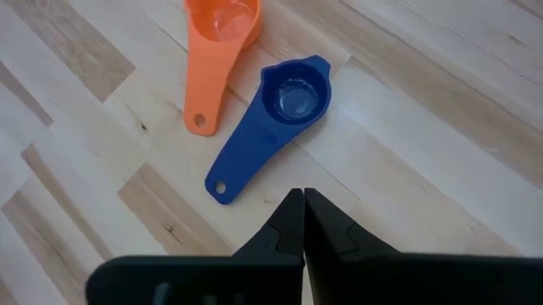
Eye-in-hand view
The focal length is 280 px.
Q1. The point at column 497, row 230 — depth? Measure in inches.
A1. About 7.4 inches.

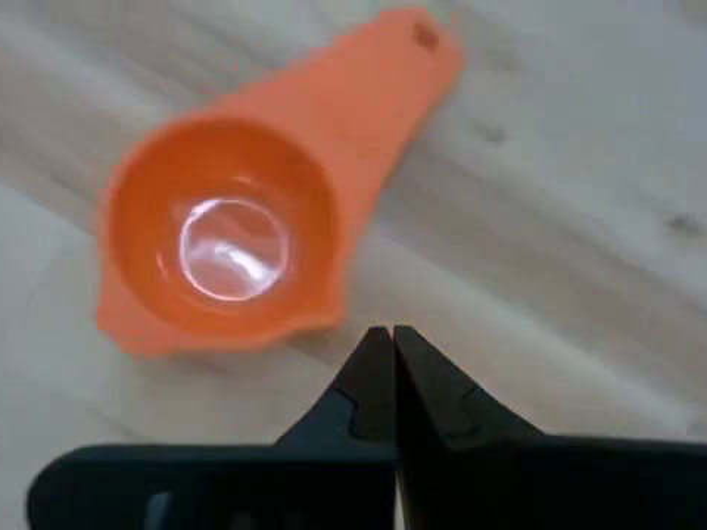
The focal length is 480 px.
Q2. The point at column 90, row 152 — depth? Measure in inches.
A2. About 5.5 inches.

